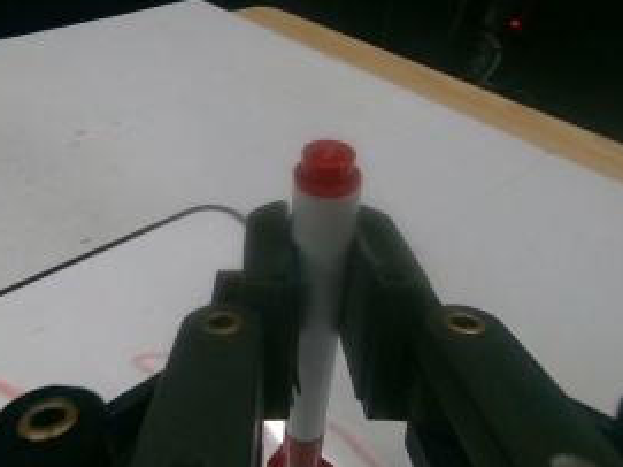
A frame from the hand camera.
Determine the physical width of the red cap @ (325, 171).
10 mm.
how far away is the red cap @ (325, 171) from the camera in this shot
81 mm.
